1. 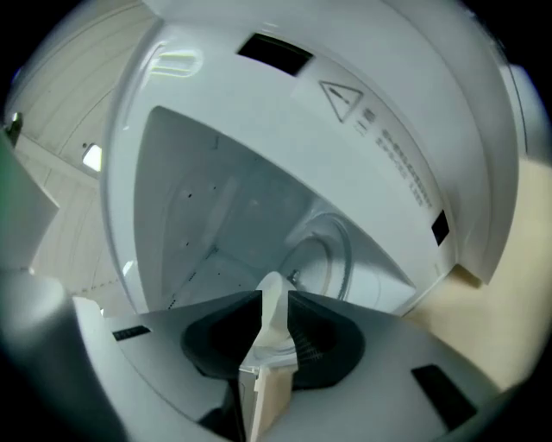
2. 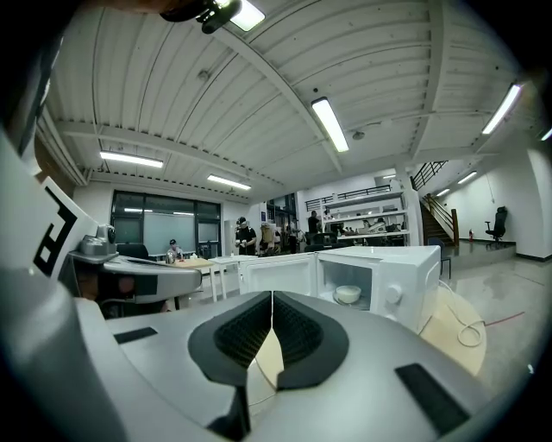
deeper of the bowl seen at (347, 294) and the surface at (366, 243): The surface at (366, 243).
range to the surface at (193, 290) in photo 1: 9.5 inches.
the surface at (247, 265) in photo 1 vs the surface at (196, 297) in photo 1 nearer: The surface at (196, 297) in photo 1.
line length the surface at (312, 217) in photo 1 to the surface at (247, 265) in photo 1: 9.2 inches.
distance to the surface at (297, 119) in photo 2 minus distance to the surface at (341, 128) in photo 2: 9.0 inches.
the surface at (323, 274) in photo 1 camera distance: 6.7 inches.
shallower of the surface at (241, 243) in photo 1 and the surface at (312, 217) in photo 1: The surface at (312, 217) in photo 1.
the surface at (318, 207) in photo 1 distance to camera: 11.6 inches.
